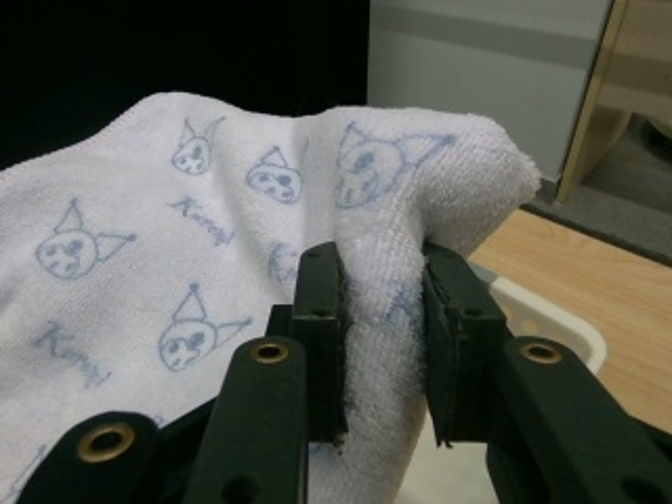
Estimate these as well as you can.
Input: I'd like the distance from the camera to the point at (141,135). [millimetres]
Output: 171
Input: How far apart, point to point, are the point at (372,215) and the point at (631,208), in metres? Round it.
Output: 1.53
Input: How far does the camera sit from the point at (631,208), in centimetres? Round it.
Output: 135
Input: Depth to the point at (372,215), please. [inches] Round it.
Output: 4
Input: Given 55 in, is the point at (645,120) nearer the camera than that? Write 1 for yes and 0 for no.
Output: 0
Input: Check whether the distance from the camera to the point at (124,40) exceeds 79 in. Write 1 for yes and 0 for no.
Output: 0
